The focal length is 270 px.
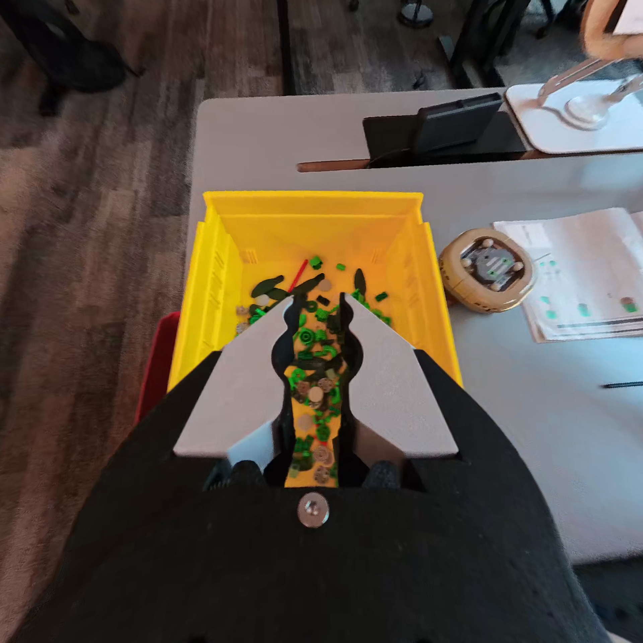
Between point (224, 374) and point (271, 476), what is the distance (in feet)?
0.718

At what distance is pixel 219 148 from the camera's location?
0.419 metres

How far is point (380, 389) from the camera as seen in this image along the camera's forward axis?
79 mm

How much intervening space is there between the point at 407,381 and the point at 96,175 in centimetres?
181.7

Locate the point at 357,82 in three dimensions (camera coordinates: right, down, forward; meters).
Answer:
(0.214, -1.419, 1.604)

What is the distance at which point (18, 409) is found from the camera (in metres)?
0.944

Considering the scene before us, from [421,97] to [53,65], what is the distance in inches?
79.54

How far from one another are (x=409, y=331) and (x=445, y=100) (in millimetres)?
461

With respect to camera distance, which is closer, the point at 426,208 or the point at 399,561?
the point at 399,561

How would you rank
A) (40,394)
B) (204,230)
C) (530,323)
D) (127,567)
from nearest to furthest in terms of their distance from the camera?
1. (127,567)
2. (204,230)
3. (530,323)
4. (40,394)

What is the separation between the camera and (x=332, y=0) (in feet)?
6.283

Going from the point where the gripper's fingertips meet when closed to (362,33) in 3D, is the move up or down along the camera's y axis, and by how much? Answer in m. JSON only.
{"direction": "up", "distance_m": 1.888}

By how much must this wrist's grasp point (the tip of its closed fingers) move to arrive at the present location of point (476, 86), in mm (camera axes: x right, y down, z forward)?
(918, -1380, 1446)

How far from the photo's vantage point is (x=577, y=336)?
32.3 centimetres

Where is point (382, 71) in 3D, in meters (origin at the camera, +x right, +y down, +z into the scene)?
(0.373, -1.525, 1.648)

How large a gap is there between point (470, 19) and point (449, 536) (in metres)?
2.333

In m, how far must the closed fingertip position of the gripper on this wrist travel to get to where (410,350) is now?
0.071

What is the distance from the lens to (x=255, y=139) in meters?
0.428

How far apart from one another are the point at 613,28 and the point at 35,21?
7.286ft

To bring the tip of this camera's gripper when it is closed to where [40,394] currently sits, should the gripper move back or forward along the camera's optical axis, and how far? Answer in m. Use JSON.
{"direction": "forward", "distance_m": 0.810}

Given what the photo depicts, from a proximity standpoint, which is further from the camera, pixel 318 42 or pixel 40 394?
pixel 318 42

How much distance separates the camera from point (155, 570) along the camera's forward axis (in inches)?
1.69

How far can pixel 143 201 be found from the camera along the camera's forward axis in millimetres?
1265

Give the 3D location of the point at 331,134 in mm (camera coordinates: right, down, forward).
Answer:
(16, -302, 436)

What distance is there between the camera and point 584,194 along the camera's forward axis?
1.319 ft

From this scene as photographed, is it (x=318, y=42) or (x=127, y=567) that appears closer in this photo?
(x=127, y=567)

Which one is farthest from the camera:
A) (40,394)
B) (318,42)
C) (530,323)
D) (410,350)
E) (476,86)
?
(318,42)
